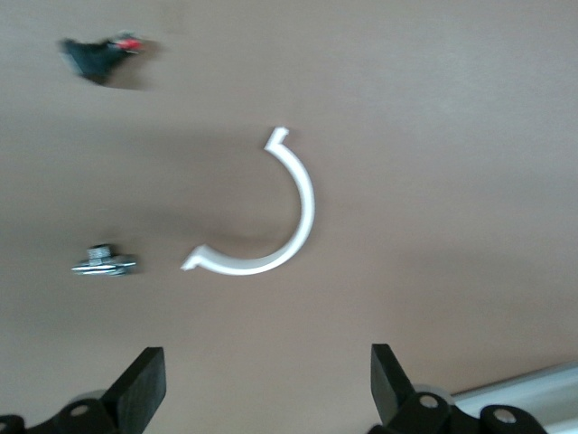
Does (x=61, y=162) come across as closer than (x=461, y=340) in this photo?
Yes

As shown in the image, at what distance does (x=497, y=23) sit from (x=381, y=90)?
125mm

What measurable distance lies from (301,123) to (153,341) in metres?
0.339

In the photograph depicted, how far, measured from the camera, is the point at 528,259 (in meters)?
0.415

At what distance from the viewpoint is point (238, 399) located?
0.490m

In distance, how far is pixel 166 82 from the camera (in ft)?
1.183

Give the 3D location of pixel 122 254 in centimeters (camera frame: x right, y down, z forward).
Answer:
(-20.6, 4.1, 42.3)

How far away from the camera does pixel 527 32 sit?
34.0cm

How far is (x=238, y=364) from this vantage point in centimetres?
47.1

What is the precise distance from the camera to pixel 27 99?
0.368m

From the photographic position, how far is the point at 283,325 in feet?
1.478

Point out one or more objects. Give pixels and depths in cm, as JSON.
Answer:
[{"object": "small metal nut", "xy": [104, 262], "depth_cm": 41.2}]

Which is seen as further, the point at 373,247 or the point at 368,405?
the point at 368,405

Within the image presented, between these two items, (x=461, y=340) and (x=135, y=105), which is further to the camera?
(x=461, y=340)

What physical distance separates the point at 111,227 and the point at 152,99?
158mm

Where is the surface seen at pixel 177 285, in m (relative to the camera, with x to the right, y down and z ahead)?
(-0.142, 0.080, 0.435)

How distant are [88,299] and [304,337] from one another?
0.922ft

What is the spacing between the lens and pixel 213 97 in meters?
0.364
